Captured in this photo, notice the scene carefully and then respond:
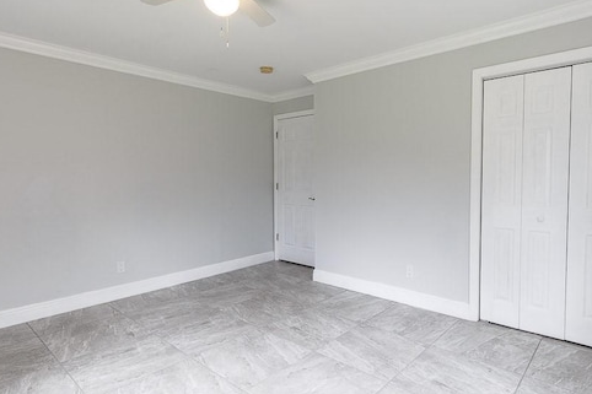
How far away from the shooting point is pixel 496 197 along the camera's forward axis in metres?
2.74

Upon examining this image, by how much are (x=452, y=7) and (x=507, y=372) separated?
249cm

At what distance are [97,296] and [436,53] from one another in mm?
3985

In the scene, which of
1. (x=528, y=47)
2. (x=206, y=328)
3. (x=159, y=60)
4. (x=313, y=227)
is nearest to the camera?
(x=528, y=47)

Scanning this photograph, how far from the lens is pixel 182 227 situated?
14.0ft

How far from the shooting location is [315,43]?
3.08 metres

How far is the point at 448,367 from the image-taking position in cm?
223

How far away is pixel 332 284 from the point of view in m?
4.01

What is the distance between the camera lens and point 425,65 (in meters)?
3.09

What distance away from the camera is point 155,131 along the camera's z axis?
13.1ft

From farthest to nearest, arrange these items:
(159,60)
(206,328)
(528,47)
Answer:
(159,60)
(206,328)
(528,47)

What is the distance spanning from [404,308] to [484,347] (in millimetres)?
853

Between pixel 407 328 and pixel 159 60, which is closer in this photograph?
pixel 407 328

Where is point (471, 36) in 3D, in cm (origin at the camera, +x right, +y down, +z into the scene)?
(145, -133, 272)

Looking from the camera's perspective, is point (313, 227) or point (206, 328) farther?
point (313, 227)

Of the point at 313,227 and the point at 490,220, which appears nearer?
the point at 490,220

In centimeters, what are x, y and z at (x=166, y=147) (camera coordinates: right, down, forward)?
(-145, -56, 408)

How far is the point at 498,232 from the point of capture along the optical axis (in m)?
2.75

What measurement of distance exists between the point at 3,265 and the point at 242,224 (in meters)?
2.43

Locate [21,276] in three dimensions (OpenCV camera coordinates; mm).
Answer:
(-2355, 686, 3258)

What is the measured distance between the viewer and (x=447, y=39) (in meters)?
2.84

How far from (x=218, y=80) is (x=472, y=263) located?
349 centimetres

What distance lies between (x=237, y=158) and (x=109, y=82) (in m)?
1.68
